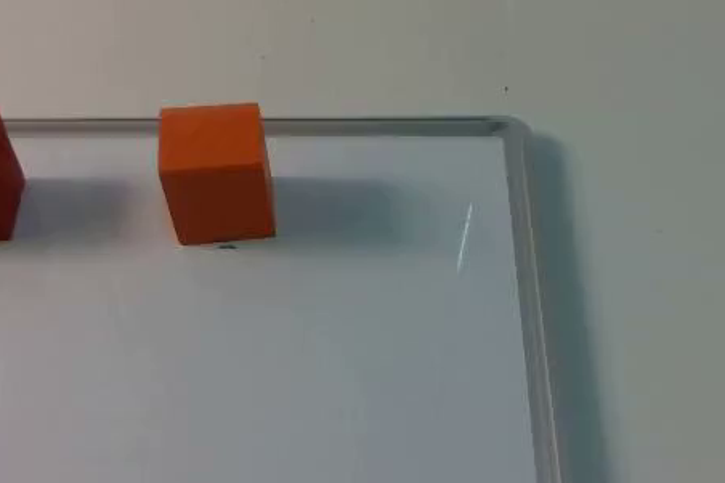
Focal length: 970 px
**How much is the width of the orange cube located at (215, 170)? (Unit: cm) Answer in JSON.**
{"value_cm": 5.0}

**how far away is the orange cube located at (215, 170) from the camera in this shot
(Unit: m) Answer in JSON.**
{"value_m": 0.468}

